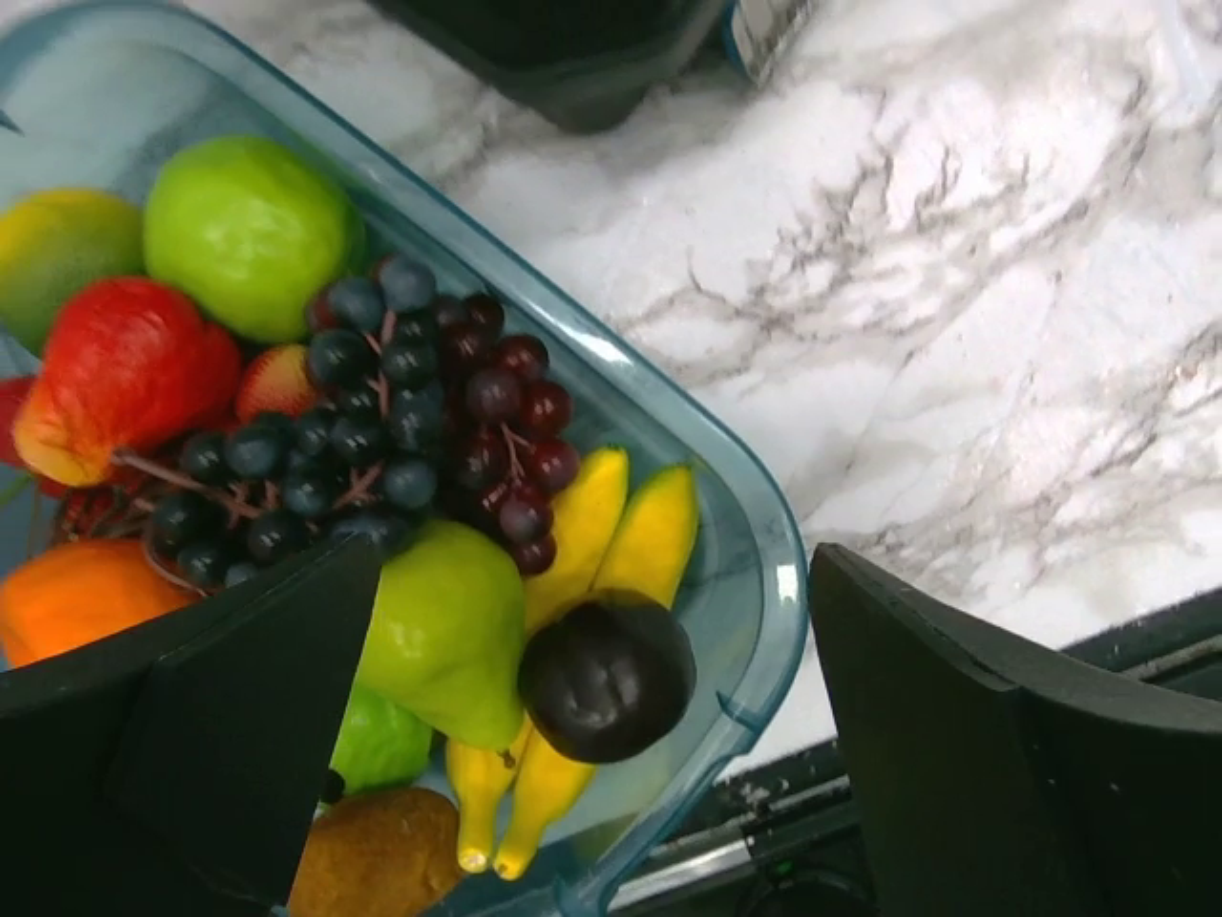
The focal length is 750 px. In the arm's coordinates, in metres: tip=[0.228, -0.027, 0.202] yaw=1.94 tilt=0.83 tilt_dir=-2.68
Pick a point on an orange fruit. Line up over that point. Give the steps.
Orange fruit: pixel (86, 591)
Spot straight below the gripper: (637, 496)
Offset right in the image ≈ -0.177 m
Offset up in the image ≈ -0.027 m
Image right, in the arm's axes = (cos(yaw), sin(yaw)) = (cos(1.94), sin(1.94)) = (-0.361, 0.933)
Image up, in the arm's axes = (-sin(yaw), cos(yaw)) = (-0.933, -0.361)
Move = offset right × image right + offset up × image up = -0.177 × (-0.361, 0.933) + (-0.027) × (-0.933, -0.361) = (0.089, -0.155) m
New position = tip + move = (0.228, -0.027) + (0.089, -0.155) = (0.317, -0.182) m
Length of the move = √(0.089² + (-0.155)²) = 0.179 m
Already lined up (within 0.02 m)? 0.179 ≥ 0.02, so no
